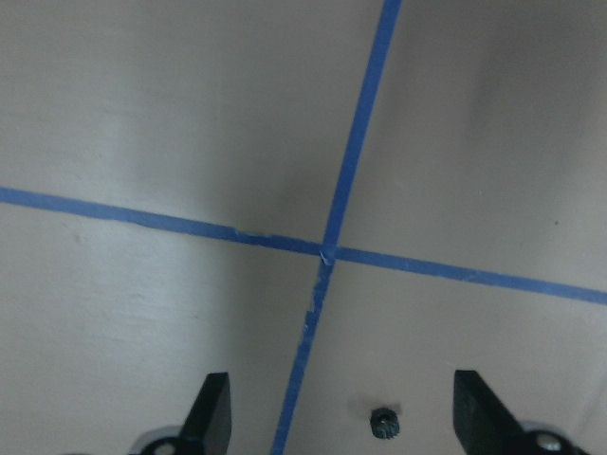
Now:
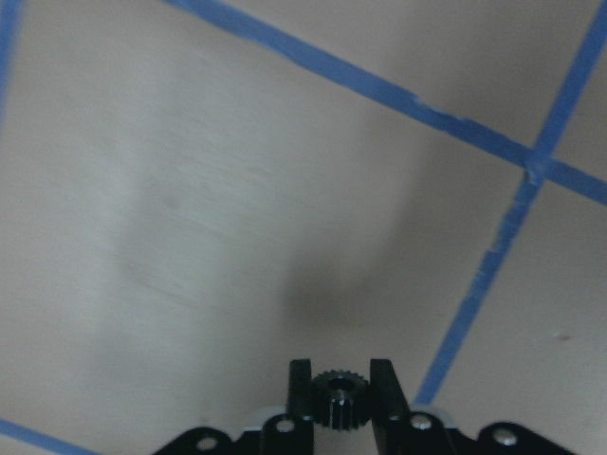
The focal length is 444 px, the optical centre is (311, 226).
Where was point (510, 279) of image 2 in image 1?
[331, 323]
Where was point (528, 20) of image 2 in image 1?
[295, 169]
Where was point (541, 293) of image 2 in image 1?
[354, 327]
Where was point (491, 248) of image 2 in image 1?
[310, 309]
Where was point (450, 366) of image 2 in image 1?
[306, 383]
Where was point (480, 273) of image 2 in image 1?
[309, 324]
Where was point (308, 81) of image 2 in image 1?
[161, 233]
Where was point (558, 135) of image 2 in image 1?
[335, 232]
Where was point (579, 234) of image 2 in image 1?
[368, 287]
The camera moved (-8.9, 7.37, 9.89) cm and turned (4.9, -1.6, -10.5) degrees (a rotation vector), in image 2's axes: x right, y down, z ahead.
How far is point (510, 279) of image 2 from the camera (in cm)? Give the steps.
In image 1: (331, 323)
Lens distortion: small
Without the rotation = (331, 323) rotated by (-4.9, 1.6, 10.5) degrees = (322, 367)
Parallax in x = 322 − 510 = -188 px
Pixels from centre = 322 − 311 = 11 px
Depth = (focal length × move right − pixels from centre × move ahead) ÷ parallax = (444 × (-8.9) − 11 × 9.89) ÷ (-188) = (-3951.6 − 108.79) ÷ (-188) = -4060.39 ÷ (-188) = 21.6 cm
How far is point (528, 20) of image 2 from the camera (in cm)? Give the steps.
In image 1: (295, 169)
Lens distortion: small
Without the rotation = (295, 169) rotated by (-4.9, 1.6, 10.5) degrees = (315, 206)
Parallax in x = 315 − 528 = -213 px
Pixels from centre = 315 − 311 = 4 px
Depth = (focal length × move right − pixels from centre × move ahead) ÷ parallax = (444 × (-8.9) − 4 × 9.89) ÷ (-213) = (-3951.6 − 39.56) ÷ (-213) = -3991.16 ÷ (-213) = 18.7 cm
